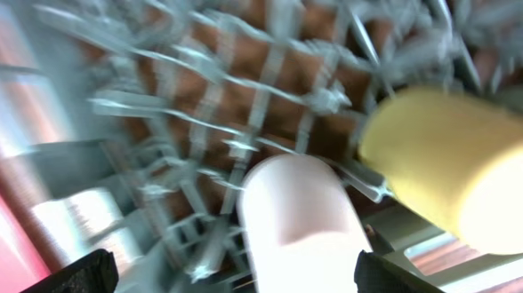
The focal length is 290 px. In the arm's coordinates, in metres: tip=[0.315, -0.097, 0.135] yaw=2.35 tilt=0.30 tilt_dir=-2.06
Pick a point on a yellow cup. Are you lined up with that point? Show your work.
Yellow cup: pixel (452, 160)
Going straight down, the gripper lands at: (252, 177)
Gap right in the picture ≈ 0.093 m
Gap up in the picture ≈ 0.030 m
Picture right, in the arm's axes = (cos(yaw), sin(yaw)) = (cos(2.35), sin(2.35)) = (-0.703, 0.711)
Picture up, in the arm's axes = (-sin(yaw), cos(yaw)) = (-0.711, -0.703)
Move = gap right × picture right + gap up × picture up = 0.093 × (-0.703, 0.711) + 0.030 × (-0.711, -0.703) = (-0.087, 0.045) m
New position = tip + move = (0.315, -0.097) + (-0.087, 0.045) = (0.228, -0.052) m
Length of the move = √((-0.087)² + 0.045²) = 0.098 m
Lined up (within 0.02 m)? 0.098 ≥ 0.02, so no
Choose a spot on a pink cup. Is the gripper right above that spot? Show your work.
Pink cup: pixel (301, 232)
Going straight down, the gripper lands at: (252, 177)
Gap right in the picture ≈ 0.028 m
Gap up in the picture ≈ -0.005 m
Picture right, in the arm's axes = (cos(yaw), sin(yaw)) = (cos(2.35), sin(2.35)) = (-0.703, 0.711)
Picture up, in the arm's axes = (-sin(yaw), cos(yaw)) = (-0.711, -0.703)
Move = gap right × picture right + gap up × picture up = 0.028 × (-0.703, 0.711) + (-0.005) × (-0.711, -0.703) = (-0.016, 0.023) m
New position = tip + move = (0.315, -0.097) + (-0.016, 0.023) = (0.299, -0.074) m
Length of the move = √((-0.016)² + 0.023²) = 0.028 m
Lined up (within 0.02 m)? 0.028 ≥ 0.02, so no
